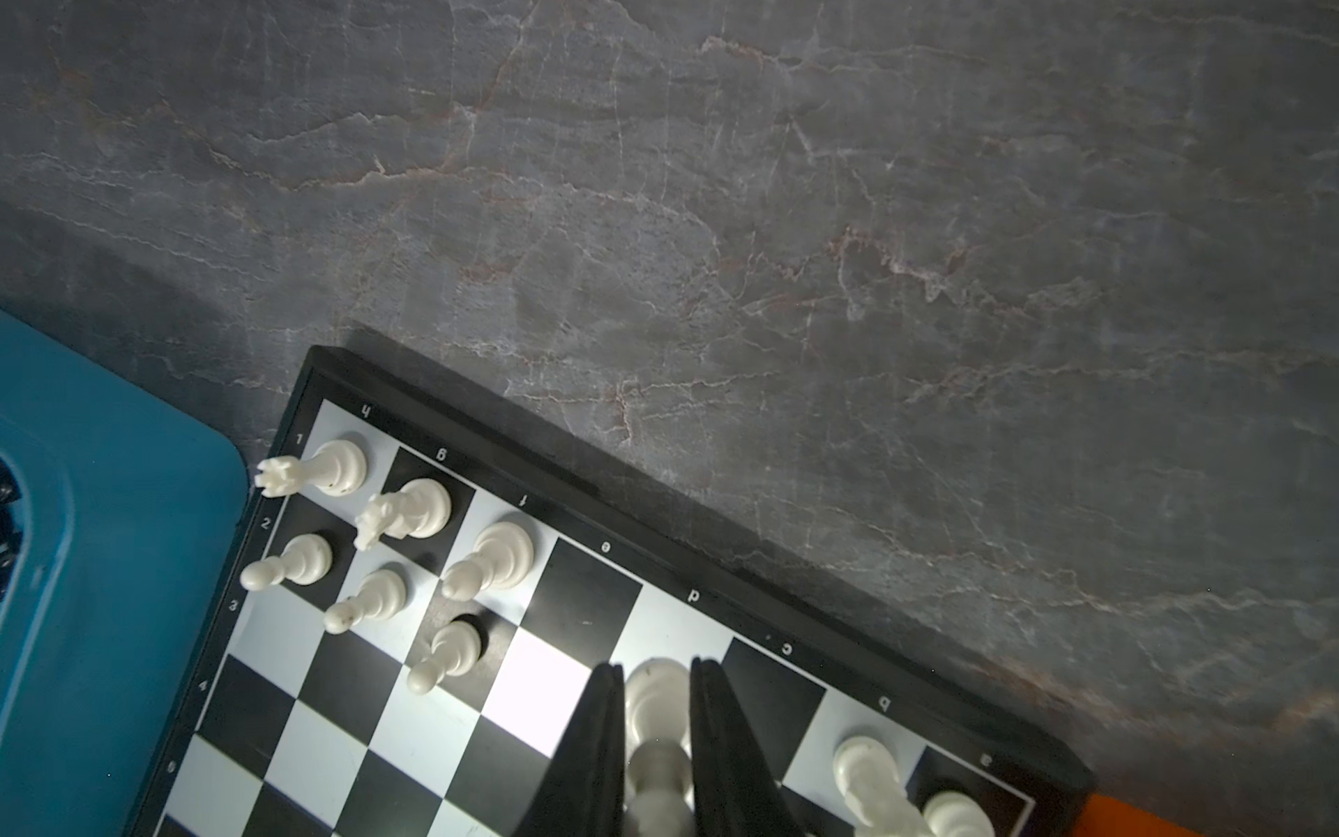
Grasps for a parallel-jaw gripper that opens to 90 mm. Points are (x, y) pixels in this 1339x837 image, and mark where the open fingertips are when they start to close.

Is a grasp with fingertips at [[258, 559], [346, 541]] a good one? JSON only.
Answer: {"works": true}

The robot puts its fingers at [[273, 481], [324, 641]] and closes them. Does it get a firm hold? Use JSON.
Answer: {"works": true}

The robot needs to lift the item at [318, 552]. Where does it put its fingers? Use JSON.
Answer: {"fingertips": [[260, 548], [345, 566]]}

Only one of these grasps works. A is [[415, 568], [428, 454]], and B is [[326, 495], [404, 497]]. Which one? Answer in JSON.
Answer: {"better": "A", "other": "finger_hits_object"}

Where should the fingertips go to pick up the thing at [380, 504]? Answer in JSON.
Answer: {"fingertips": [[410, 581], [428, 439]]}

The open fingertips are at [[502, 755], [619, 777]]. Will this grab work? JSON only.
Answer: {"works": false, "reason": "misses"}

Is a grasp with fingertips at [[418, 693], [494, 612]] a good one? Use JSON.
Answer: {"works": true}

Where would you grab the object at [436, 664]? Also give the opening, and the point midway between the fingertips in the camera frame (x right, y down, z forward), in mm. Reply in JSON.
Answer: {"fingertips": [[431, 597], [481, 699]], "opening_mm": 35, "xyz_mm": [-65, 71, 153]}

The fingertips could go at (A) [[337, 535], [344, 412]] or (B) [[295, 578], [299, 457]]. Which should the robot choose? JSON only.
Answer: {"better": "A", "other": "blocked"}

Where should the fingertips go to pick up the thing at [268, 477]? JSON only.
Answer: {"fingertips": [[326, 416], [340, 527]]}

